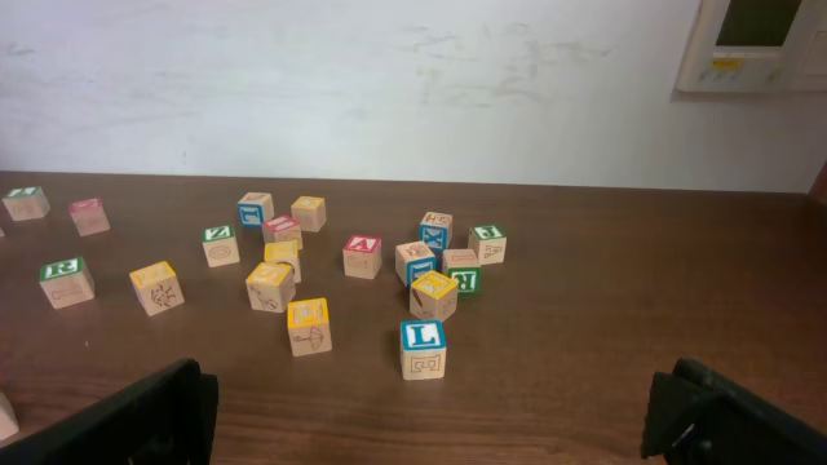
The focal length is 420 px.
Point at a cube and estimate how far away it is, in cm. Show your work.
Pixel: (423, 335)
Edges: (423, 320), (423, 379)
Apparent size = 379 - 320 = 59 px
Actual size ~ 4.2 cm
Depth = focal length * actual size / apparent size = 420 * 4.2 / 59 = 29.9 cm
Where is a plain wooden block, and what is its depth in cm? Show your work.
Pixel: (157, 284)
Edges: (149, 267), (165, 309)
Apparent size = sqrt((165 - 149)**2 + (309 - 267)**2) = 45 px
Actual size ~ 4.0 cm
Depth = focal length * actual size / apparent size = 420 * 4.0 / 45 = 37.3 cm
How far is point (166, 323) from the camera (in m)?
0.359
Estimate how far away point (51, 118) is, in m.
0.613
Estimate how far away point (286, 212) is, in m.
0.549
